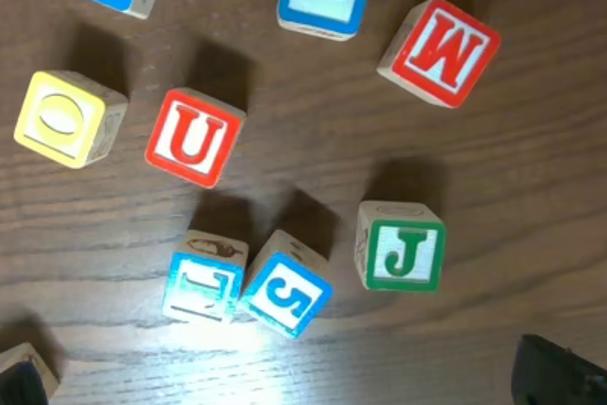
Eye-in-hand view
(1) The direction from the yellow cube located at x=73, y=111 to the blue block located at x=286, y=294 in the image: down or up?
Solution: down
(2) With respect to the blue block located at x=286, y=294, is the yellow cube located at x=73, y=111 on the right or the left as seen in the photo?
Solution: left
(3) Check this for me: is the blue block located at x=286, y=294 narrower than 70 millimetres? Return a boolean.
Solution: true
